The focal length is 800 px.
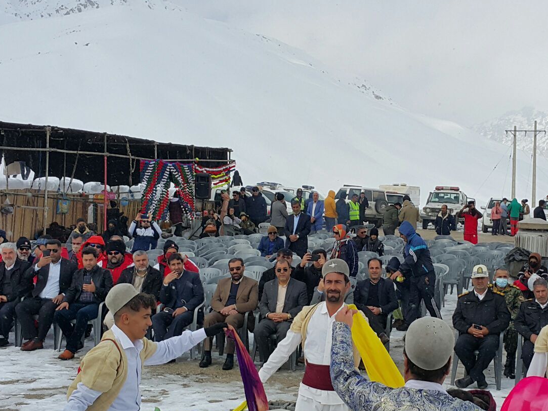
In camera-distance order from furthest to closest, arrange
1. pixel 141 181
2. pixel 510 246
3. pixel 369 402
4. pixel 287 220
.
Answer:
pixel 141 181 → pixel 510 246 → pixel 287 220 → pixel 369 402

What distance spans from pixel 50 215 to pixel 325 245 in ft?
23.7

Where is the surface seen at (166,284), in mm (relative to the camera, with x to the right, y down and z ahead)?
(-1391, 1032, 10525)

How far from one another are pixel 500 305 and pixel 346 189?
25299 millimetres

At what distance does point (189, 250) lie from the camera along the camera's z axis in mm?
14931

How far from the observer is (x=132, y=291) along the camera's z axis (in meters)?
4.48

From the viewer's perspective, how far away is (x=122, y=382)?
4.31 metres

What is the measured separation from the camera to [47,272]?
35.9ft

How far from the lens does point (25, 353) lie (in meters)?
10.5

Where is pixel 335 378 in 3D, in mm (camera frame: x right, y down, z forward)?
(281, 795, 3626)

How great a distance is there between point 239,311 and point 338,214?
1741 cm

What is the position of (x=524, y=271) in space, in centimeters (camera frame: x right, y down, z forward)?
(375, 99, 1171)

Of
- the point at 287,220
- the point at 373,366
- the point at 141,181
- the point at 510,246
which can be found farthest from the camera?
the point at 141,181

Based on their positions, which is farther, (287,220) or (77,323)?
(287,220)

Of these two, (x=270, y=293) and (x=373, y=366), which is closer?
(x=373, y=366)

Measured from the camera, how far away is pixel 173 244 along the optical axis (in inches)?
464

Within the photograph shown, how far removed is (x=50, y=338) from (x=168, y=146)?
14.6 m

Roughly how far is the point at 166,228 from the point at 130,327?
61.5 ft

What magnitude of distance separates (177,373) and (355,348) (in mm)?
4975

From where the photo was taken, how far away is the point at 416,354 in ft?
11.2

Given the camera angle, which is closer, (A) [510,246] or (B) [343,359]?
(B) [343,359]

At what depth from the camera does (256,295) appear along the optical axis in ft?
32.7

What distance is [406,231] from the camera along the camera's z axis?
10794 mm
